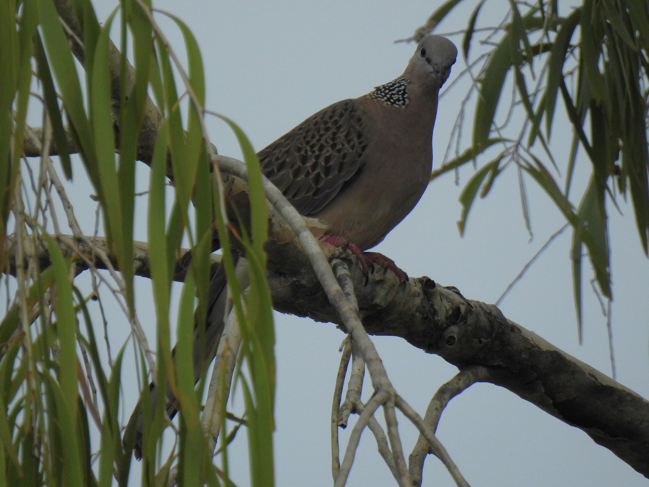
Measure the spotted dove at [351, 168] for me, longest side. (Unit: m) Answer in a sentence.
At full length, the spotted dove at [351, 168] measures close to 0.290 m.
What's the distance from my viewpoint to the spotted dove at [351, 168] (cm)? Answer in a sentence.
The spotted dove at [351, 168] has a depth from the camera of 70.2 cm.
